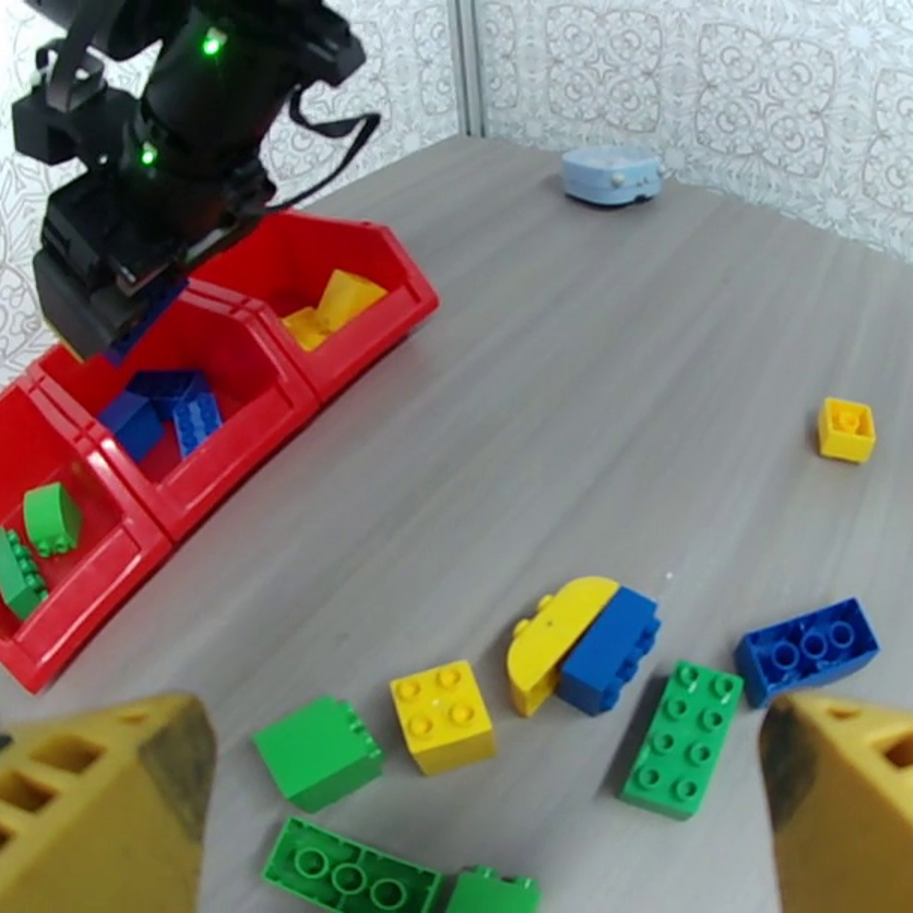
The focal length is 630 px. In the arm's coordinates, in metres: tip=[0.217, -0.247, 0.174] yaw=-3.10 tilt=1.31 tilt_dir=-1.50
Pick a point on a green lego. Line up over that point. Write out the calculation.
Green lego: at (688, 730)
Where the gripper would land: (511, 871)
Offset right in the image ≈ 0.073 m
Offset up in the image ≈ 0.050 m
Image right, in the arm's axes = (cos(yaw), sin(yaw)) = (cos(-3.10), sin(-3.10)) = (-0.999, -0.042)
Image up, in the arm's axes = (-sin(yaw), cos(yaw)) = (0.042, -0.999)
Move = offset right × image right + offset up × image up = 0.073 × (-0.999, -0.042) + 0.050 × (0.042, -0.999) = (-0.071, -0.053) m
Target = tip + move = (0.217, -0.247) + (-0.071, -0.053) = (0.146, -0.300) m
Distance to move = √((-0.071)² + (-0.053)²) = 0.089 m
Lined up before the move (within 0.02 m)? 0.089 ≥ 0.02, so no
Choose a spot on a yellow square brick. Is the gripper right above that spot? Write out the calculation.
Yellow square brick: at (446, 724)
Where the gripper would land: (511, 871)
Offset right in the image ≈ -0.022 m
Offset up in the image ≈ 0.053 m
Image right, in the arm's axes = (cos(yaw), sin(yaw)) = (cos(-3.10), sin(-3.10)) = (-0.999, -0.042)
Image up, in the arm's axes = (-sin(yaw), cos(yaw)) = (0.042, -0.999)
Move = offset right × image right + offset up × image up = -0.022 × (-0.999, -0.042) + 0.053 × (0.042, -0.999) = (0.024, -0.052) m
Target = tip + move = (0.217, -0.247) + (0.024, -0.052) = (0.241, -0.299) m
Distance to move = √(0.024² + (-0.052)²) = 0.057 m
Lined up (within 0.02 m)? 0.057 ≥ 0.02, so no
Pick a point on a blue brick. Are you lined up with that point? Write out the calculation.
Blue brick: at (817, 647)
Where the gripper would land: (511, 871)
Offset right in the image ≈ 0.142 m
Offset up in the image ≈ 0.078 m
Image right, in the arm's axes = (cos(yaw), sin(yaw)) = (cos(-3.10), sin(-3.10)) = (-0.999, -0.042)
Image up, in the arm's axes = (-sin(yaw), cos(yaw)) = (0.042, -0.999)
Move = offset right × image right + offset up × image up = 0.142 × (-0.999, -0.042) + 0.078 × (0.042, -0.999) = (-0.139, -0.084) m
Target = tip + move = (0.217, -0.247) + (-0.139, -0.084) = (0.078, -0.331) m
Distance to move = √((-0.139)² + (-0.084)²) = 0.162 m
Lined up (within 0.02 m)? 0.162 ≥ 0.02, so no
